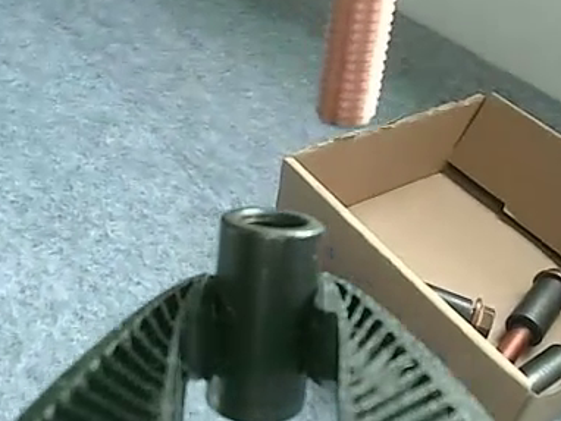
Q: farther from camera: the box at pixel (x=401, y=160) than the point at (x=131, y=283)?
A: yes
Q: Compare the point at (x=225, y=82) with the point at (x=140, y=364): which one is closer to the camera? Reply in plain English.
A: The nearer one is the point at (x=140, y=364).
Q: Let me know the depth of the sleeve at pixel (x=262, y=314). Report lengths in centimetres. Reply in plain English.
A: Depth: 11.3 centimetres.
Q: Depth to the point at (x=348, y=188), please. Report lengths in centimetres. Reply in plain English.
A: Maybe 35.9 centimetres.
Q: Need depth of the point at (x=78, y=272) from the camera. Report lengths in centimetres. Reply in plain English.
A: 31.4 centimetres from the camera.
